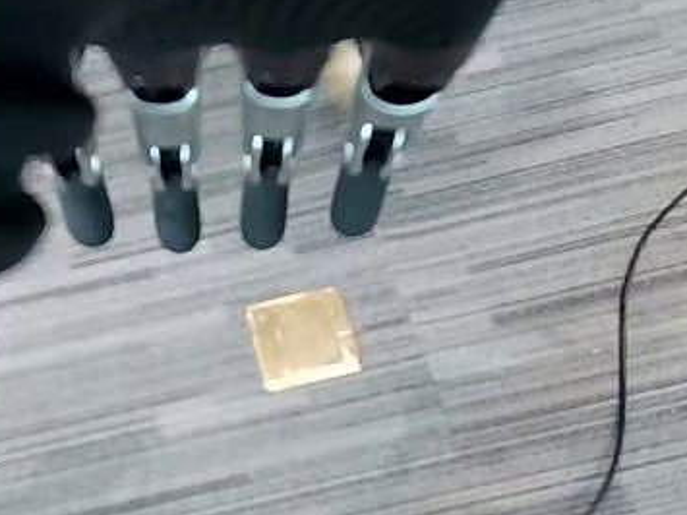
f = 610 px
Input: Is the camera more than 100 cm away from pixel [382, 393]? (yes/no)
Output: no
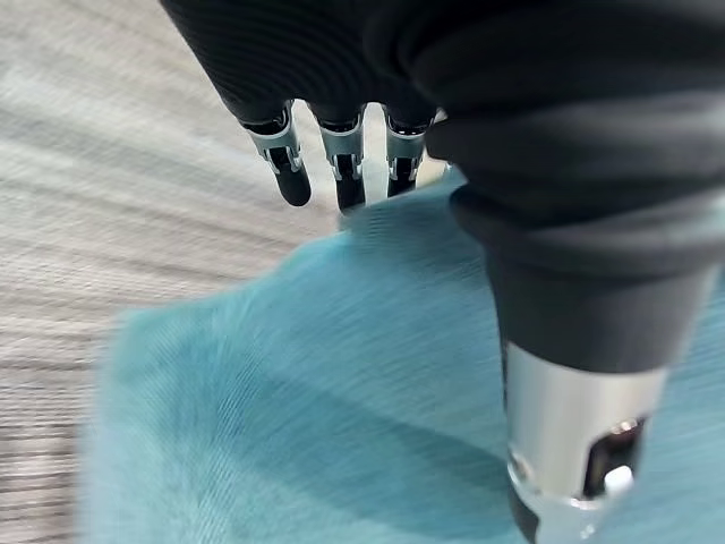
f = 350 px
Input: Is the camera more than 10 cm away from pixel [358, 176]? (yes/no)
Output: yes
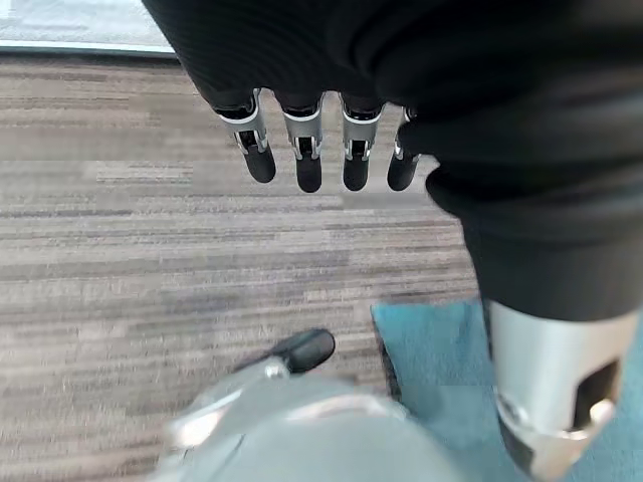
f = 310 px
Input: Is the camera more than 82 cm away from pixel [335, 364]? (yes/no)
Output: no
